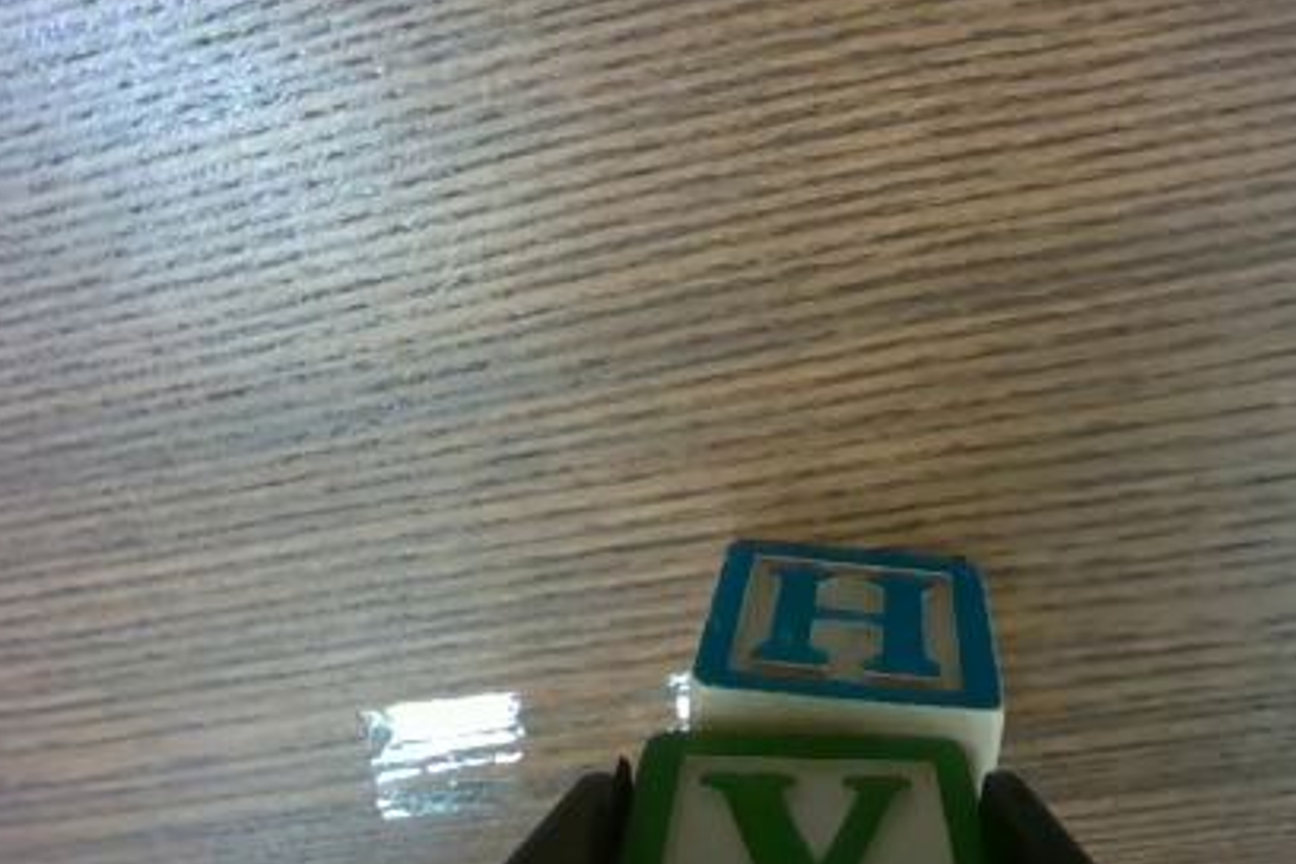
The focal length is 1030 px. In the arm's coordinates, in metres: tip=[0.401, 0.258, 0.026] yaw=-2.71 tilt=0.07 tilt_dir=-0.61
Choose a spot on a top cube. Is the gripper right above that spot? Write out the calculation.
Top cube: pixel (846, 640)
Spot straight below the gripper: (801, 822)
Gap right in the image ≈ 0.004 m
Gap up in the image ≈ 0.009 m
Image right, in the arm's axes = (cos(yaw), sin(yaw)) = (cos(-2.71), sin(-2.71)) = (-0.908, -0.418)
Image up, in the arm's axes = (-sin(yaw), cos(yaw)) = (0.418, -0.908)
Move = gap right × image right + gap up × image up = 0.004 × (-0.908, -0.418) + 0.009 × (0.418, -0.908) = (0.000, -0.010) m
New position = tip + move = (0.401, 0.258) + (0.000, -0.010) = (0.401, 0.248) m
Distance to move = √(0.000² + (-0.010)²) = 0.010 m
Lined up (within 0.02 m)? 0.010 < 0.02, so yes
